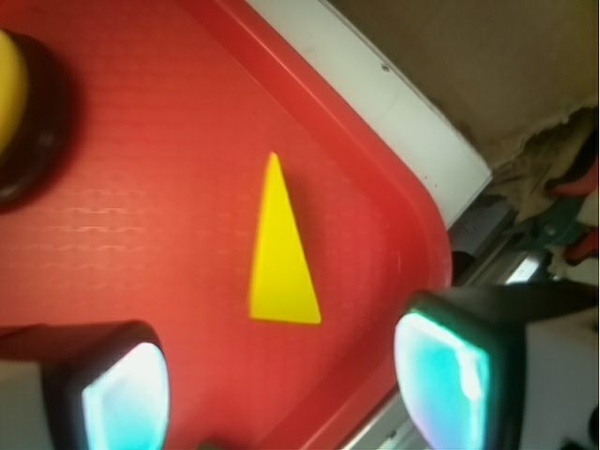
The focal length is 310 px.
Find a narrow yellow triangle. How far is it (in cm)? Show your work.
Position in the image: (282, 291)
Edge pixels: (285, 186), (285, 321)
Span in pixels = 321 - 186 = 135 px
Real span ≈ 4.8 cm
Depth = focal length × real span / span in pixels = 310 × 4.8 / 135 = 11.0 cm
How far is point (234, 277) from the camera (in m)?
0.138
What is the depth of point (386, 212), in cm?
14.4
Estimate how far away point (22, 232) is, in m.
0.129
